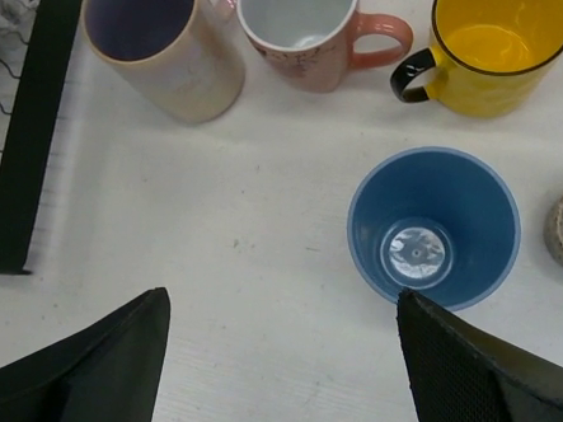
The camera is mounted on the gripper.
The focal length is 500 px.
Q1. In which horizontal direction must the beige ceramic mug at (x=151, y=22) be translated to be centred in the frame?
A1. right

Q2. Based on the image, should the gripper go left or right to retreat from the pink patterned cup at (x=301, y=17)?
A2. left

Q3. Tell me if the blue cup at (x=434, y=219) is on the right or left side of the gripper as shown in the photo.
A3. right

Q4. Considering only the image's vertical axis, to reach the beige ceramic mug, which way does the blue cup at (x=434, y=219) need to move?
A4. up

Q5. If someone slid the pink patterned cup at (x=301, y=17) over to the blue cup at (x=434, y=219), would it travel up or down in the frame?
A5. down

